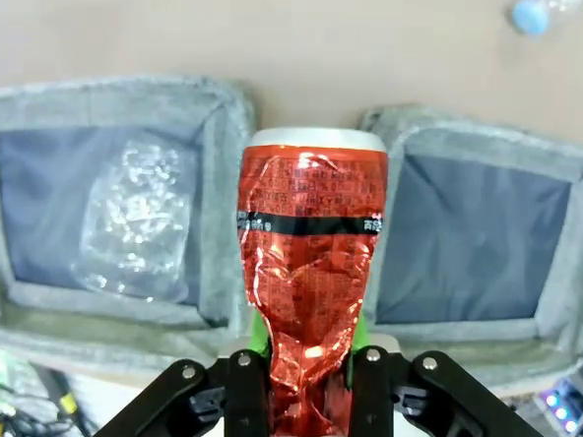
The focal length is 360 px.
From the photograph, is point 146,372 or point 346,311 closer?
point 346,311

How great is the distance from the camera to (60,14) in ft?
0.757

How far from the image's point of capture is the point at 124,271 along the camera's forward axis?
0.978 ft

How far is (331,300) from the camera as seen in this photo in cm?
10.3

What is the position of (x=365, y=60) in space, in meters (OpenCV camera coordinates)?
(0.058, -0.123, 0.260)

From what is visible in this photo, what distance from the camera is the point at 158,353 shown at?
265 mm

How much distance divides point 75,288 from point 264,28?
0.952 ft

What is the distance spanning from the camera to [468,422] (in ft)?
0.252

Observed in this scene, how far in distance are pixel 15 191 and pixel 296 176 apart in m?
0.311

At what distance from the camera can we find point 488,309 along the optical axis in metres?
0.329

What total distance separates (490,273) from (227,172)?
26.4 cm

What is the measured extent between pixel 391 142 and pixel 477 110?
0.445 ft

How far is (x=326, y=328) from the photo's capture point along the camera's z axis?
0.103m

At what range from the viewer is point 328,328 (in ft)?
0.338

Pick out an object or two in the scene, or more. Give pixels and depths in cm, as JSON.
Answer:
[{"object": "crushed red can", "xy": [309, 295], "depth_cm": 10.3}]

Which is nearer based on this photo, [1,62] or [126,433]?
[126,433]

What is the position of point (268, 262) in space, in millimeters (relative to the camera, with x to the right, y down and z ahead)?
(-7, 13, 105)

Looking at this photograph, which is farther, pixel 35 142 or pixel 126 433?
pixel 35 142
